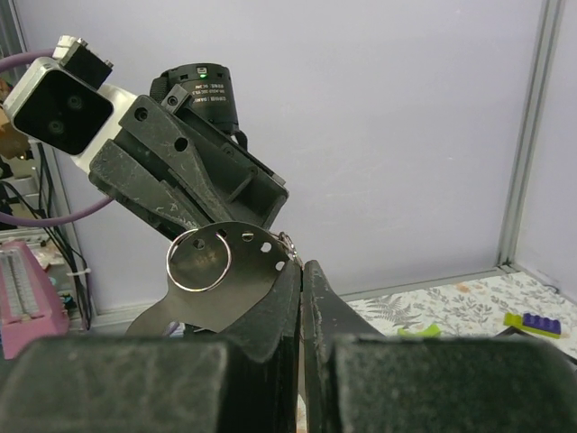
what depth is pixel x=271, y=32 at
(1) 59 inches
(2) 29 inches
2
How far back from the lens is pixel x=517, y=34?
(1) 32 inches
(2) 16 inches
(3) 62 inches
(4) 8 inches
1
whether pixel x=263, y=285 is farther from the viewer than pixel x=298, y=188
(1) No
(2) Yes
1
Could you work out the distance between pixel x=71, y=282 and pixel x=271, y=32?
(1) 24 inches
(2) 50 inches
1
Of the two, pixel x=515, y=185 and pixel x=204, y=306, which is closest to the camera?
(1) pixel x=515, y=185
(2) pixel x=204, y=306
2
